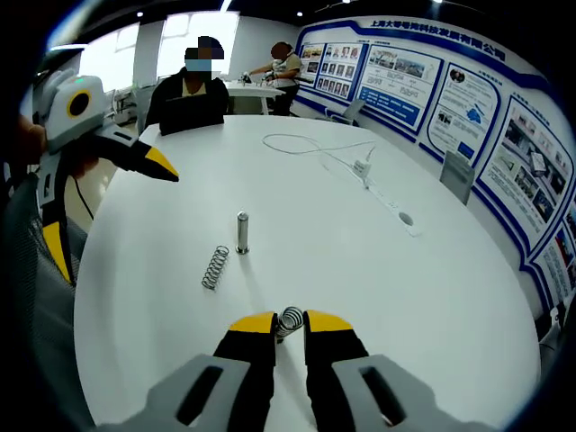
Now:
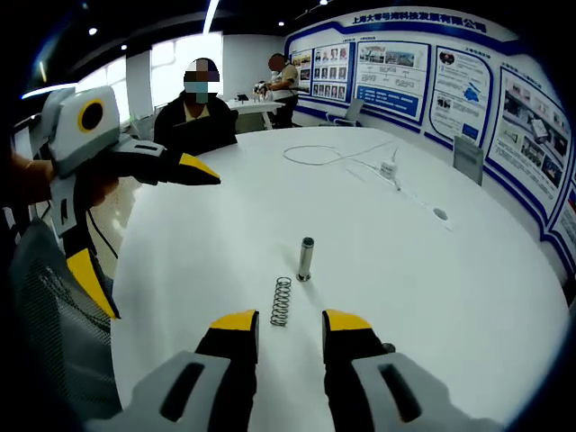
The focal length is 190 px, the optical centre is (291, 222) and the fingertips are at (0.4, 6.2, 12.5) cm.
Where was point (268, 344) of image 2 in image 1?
[197, 303]
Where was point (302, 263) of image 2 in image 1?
[239, 236]
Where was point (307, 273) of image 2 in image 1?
[245, 246]
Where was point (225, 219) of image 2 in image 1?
[191, 192]
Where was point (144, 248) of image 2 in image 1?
[115, 217]
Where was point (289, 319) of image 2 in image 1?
[219, 284]
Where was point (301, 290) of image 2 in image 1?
[238, 261]
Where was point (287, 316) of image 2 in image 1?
[217, 281]
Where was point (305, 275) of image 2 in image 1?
[243, 248]
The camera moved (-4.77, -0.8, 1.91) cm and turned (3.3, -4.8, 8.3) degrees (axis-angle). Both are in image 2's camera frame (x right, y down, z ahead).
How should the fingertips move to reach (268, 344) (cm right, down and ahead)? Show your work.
Match in image 1: (197, 303)
Lens distortion: too large to triangulate
Estimated depth ~ 14.9 cm
Right of the camera ~ -2.1 cm
Down from the camera ~ 11.3 cm
Offset = (right, down, depth) - fingertips = (-2.1, 11.3, 14.9) - (0.4, 6.2, 12.5) = (-2.5, 5.1, 2.4) cm
Would closing now pinch that exact spot? no
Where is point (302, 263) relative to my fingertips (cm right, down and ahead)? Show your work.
Match in image 1: (239, 236)
Lens distortion: small
Corrected for the turn = (239, 236) rotated by (-3.3, 4.8, -8.3) degrees = (259, 253)
Shift in x = 259 - 302 = -43 px
Pixels from centre = 259 - 291 = -32 px
Depth = (focal length * move right - pixels from centre * move ahead) / shift = (190 * (-4.77) - (-32) * 1.91) / (-43) = (-906.3 - (-61.12)) / (-43) = -845.18 / (-43) = 19.7 cm
Right of the camera = (x - centre x) * depth / focal length = (302 - 291) * 19.7 / 190 = 1.1 cm
Down from the camera = (y - centre y) * depth / focal length = (263 - 222) * 19.7 / 190 = 4.3 cm
Offset = (right, down, depth) - fingertips = (1.1, 4.3, 19.7) - (0.4, 6.2, 12.5) = (0.7, -1.9, 7.2) cm
Would closing now pinch that exact spot? no
